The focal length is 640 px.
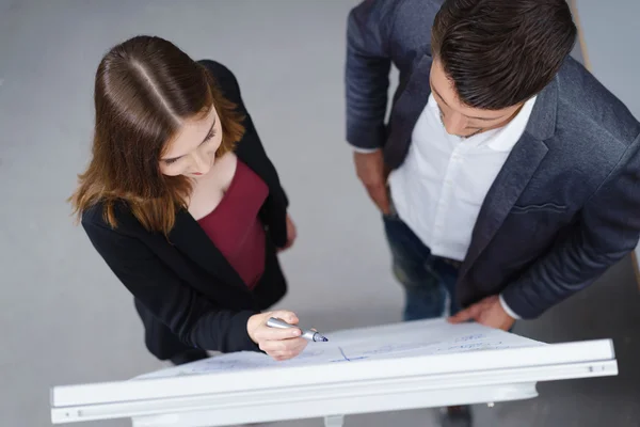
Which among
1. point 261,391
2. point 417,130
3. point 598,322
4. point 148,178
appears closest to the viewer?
point 261,391

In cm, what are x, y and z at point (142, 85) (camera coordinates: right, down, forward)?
(-22, -16, 81)

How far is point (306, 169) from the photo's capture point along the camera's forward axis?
2.00 meters

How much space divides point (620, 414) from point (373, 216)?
85cm

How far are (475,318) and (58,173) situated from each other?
1.27 meters

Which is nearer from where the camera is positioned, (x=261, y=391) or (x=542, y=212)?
(x=261, y=391)

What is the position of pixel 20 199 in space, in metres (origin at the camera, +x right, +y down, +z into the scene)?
(-0.85, -0.04, 1.84)

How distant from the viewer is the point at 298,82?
205 cm

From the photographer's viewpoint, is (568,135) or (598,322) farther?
(598,322)

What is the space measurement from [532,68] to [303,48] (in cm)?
138

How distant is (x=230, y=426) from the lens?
2.53ft

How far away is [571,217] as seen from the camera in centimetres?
101

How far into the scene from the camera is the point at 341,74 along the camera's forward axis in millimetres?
2057

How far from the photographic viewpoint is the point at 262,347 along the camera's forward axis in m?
0.87

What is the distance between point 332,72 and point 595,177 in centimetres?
127

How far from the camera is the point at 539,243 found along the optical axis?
1.10 meters

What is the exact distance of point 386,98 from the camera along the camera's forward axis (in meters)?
1.23

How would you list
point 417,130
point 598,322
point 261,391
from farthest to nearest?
point 598,322 → point 417,130 → point 261,391

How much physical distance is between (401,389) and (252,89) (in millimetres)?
1522

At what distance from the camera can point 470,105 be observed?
82 centimetres

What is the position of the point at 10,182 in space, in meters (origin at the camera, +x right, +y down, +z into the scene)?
(-0.88, -0.09, 1.83)

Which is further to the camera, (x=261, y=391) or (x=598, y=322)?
(x=598, y=322)

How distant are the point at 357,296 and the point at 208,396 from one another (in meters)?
1.27
